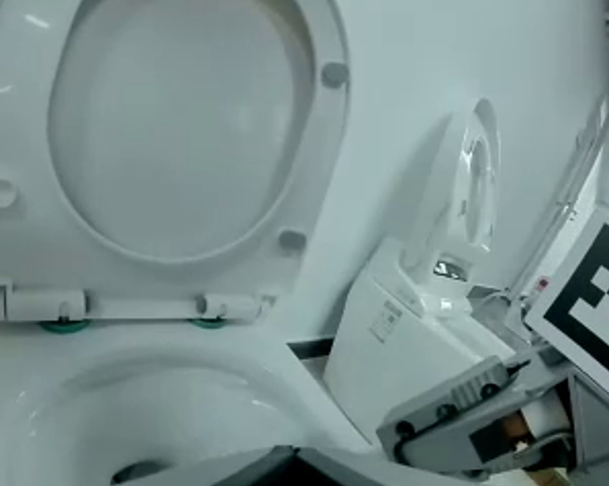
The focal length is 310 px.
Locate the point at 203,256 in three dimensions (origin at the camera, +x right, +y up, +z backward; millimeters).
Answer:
(-103, -12, -305)

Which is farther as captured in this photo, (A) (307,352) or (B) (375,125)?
(A) (307,352)

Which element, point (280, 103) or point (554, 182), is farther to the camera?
point (554, 182)

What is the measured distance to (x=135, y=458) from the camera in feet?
0.980

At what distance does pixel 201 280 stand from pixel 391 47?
66.3cm

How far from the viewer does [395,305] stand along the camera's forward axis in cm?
77.1

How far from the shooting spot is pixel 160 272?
0.294m

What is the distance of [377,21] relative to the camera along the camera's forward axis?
60.3cm

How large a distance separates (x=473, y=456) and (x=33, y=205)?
35.4cm

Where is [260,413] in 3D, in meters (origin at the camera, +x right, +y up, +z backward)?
(-0.054, -0.213, -0.345)

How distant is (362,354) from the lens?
2.744ft

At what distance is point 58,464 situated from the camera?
7.78 inches

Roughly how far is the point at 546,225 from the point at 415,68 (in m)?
2.464

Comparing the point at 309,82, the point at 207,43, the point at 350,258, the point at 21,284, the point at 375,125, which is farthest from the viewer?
the point at 350,258

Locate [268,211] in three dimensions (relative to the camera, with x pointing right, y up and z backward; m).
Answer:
(-0.039, 0.036, -0.344)

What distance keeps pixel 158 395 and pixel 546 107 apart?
6.336ft

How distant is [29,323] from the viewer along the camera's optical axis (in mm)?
228

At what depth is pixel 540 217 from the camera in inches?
82.88

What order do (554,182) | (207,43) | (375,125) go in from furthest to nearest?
(554,182)
(375,125)
(207,43)

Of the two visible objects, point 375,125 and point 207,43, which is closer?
point 207,43

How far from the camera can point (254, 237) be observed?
0.345m

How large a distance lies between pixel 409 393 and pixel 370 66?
791 millimetres

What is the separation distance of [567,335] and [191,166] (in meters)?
0.309
